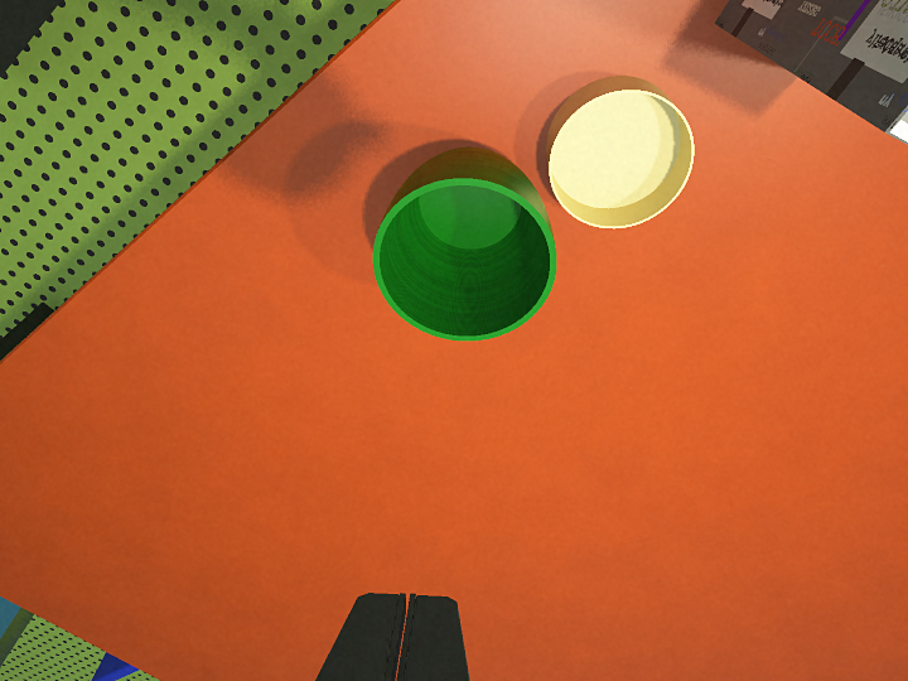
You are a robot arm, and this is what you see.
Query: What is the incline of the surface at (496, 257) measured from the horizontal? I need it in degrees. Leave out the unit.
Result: 73
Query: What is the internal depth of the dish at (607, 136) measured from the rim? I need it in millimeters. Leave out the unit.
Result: 29
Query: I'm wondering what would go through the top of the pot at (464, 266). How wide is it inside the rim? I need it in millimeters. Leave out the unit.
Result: 100
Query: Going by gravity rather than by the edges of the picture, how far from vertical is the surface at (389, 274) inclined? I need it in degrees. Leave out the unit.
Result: 2
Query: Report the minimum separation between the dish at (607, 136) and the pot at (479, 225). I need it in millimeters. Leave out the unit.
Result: 10
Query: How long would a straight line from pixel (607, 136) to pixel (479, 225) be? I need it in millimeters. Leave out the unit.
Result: 105
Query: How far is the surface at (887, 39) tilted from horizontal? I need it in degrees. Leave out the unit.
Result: 90
